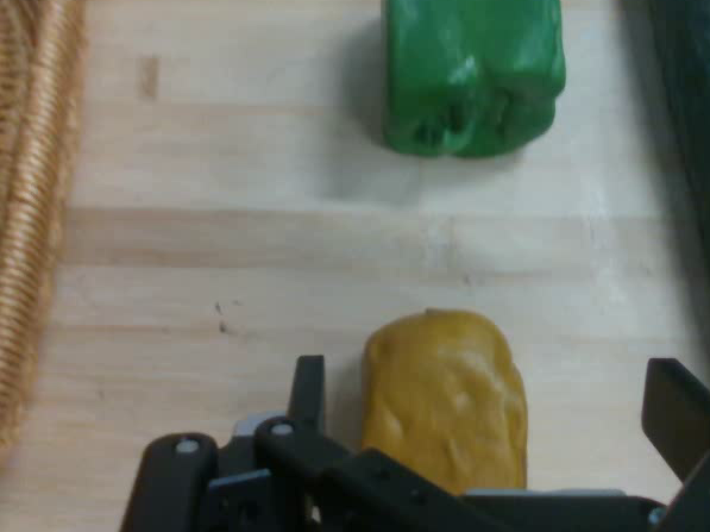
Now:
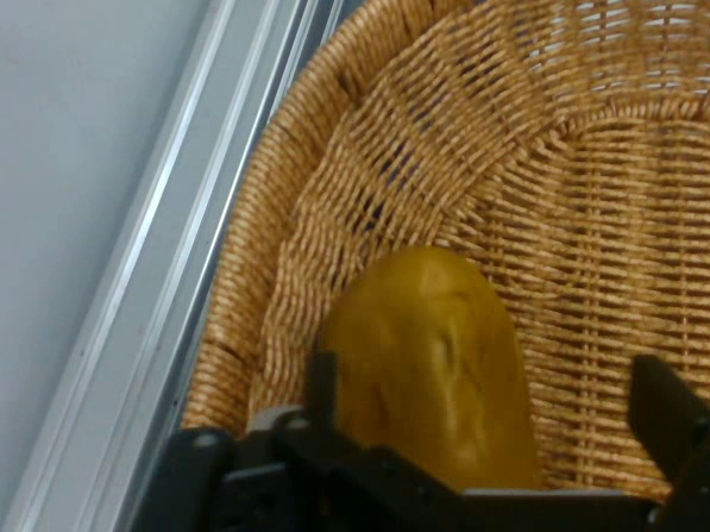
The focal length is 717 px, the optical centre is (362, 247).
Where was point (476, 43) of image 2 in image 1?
out of view
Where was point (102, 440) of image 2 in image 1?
out of view
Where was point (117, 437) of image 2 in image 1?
out of view
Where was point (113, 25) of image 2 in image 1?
out of view
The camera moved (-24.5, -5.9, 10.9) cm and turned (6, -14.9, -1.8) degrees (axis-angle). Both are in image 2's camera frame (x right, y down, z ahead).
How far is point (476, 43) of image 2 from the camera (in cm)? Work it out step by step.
Same point in image 1: out of view, so can't triangulate
Depth ≈ 26.1 cm
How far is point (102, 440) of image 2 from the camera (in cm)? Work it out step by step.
Same point in image 1: out of view, so can't triangulate
Depth ≈ 30.7 cm
